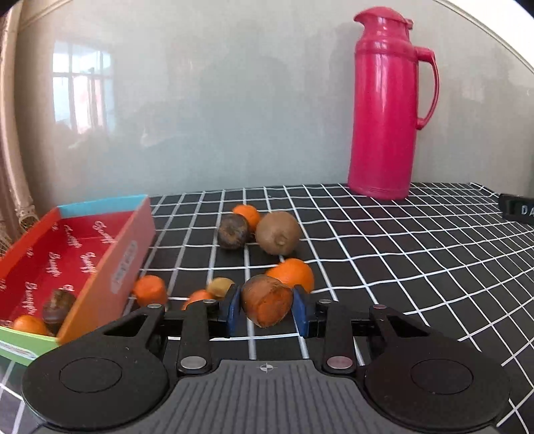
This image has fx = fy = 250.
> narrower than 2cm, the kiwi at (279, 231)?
No
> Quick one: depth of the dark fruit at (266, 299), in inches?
Depth: 4.7in.
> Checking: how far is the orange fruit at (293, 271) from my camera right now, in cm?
Roughly 19.8cm from the viewpoint.
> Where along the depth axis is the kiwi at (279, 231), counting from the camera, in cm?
Maybe 25.5cm.
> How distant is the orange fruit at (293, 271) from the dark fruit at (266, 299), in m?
About 0.081m apart.
